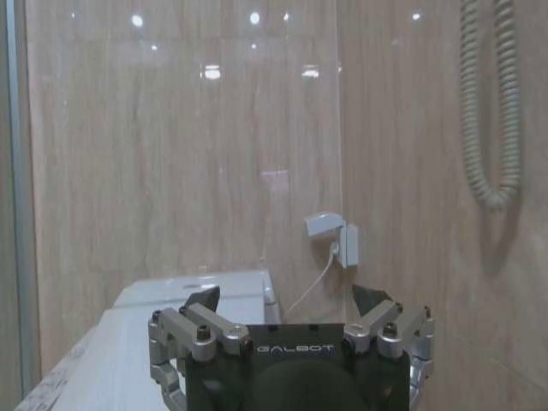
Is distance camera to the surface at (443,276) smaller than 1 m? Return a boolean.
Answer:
True
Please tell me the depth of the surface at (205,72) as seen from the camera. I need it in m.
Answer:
0.965 m
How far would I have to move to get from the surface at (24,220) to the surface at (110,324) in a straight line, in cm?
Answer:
57.4 cm
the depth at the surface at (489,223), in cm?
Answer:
36.6 cm
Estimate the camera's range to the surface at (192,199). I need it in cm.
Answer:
97.8 cm
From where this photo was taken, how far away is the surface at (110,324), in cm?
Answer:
62.5 cm
